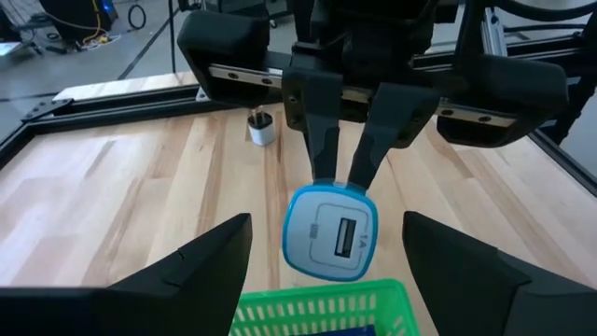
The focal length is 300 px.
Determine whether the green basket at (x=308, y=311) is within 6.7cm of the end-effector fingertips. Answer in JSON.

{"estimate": false}

